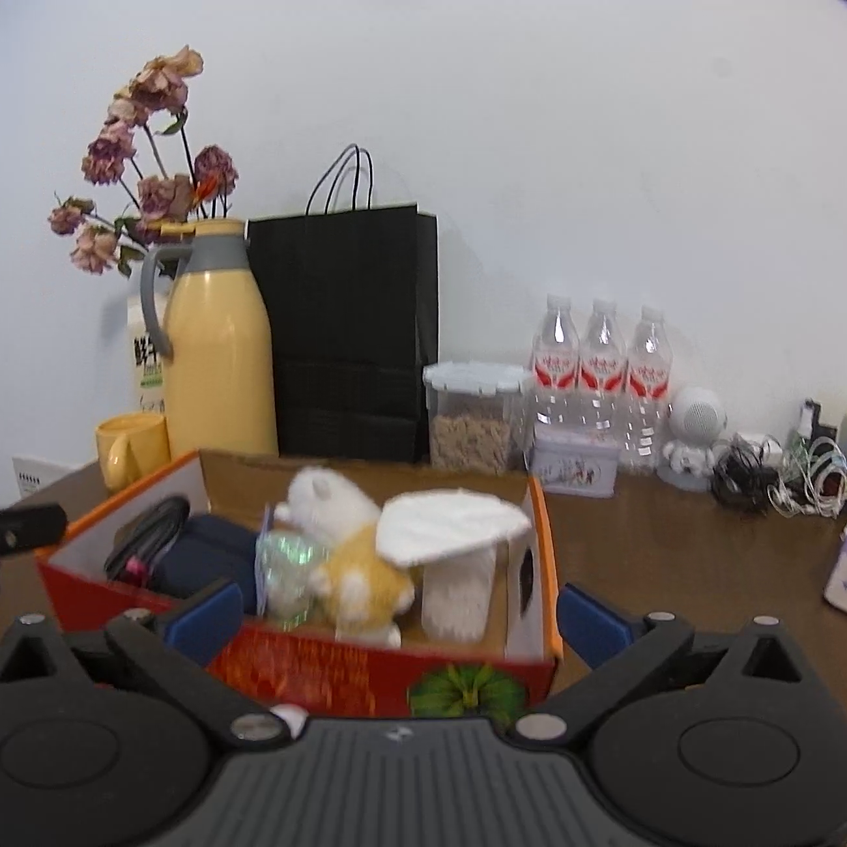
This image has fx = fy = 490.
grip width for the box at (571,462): 0.072 m
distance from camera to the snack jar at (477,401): 0.549 m
